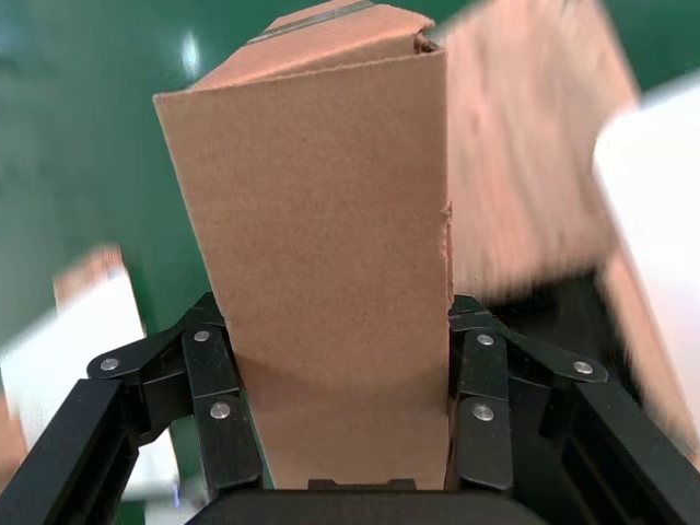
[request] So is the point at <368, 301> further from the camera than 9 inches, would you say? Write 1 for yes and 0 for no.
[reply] 0
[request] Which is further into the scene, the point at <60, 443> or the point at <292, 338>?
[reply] The point at <292, 338>
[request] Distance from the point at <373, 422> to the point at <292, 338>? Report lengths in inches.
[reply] Around 1.5 inches
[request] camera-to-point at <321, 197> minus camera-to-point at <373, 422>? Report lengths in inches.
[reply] Around -1.4 inches
